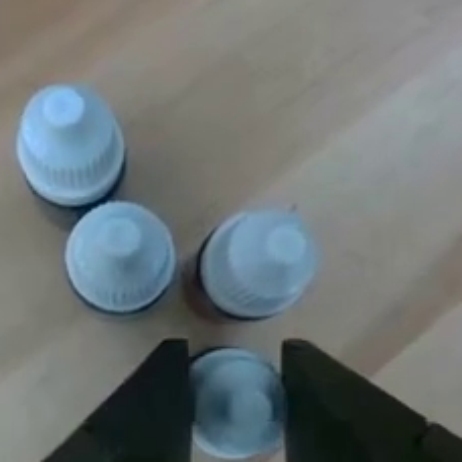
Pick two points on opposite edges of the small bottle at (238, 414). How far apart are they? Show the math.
True size ≈ 1.7 cm
Edges: (238, 349), (238, 458)
Apparent size = 458 - 349 = 109 px
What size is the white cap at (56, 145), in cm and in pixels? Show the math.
True size ≈ 1.7 cm
Edges: (17, 145), (124, 145)
Apparent size = 124 - 17 = 107 px
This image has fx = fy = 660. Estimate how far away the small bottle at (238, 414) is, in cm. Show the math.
Distance = focal length · true size / apparent size = 660 · 1.7 / 109 = 10.3 cm
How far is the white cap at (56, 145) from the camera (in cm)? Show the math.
Distance = focal length · true size / apparent size = 660 · 1.7 / 107 = 10.5 cm
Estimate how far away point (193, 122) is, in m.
0.145
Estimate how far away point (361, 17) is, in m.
0.153
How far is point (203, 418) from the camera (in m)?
0.102
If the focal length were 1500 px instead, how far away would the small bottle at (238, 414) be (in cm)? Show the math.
Distance = focal length · true size / apparent size = 1500 · 1.7 / 109 = 23.4 cm
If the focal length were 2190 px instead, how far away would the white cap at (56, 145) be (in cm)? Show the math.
Distance = focal length · true size / apparent size = 2190 · 1.7 / 107 = 34.8 cm
